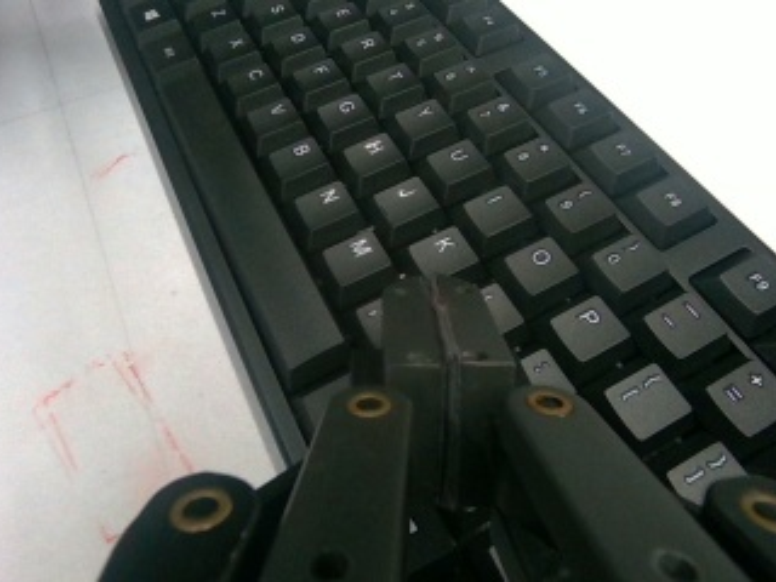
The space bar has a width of 1.7cm.
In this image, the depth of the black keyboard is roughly 14.9cm.
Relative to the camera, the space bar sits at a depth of 12.3cm.
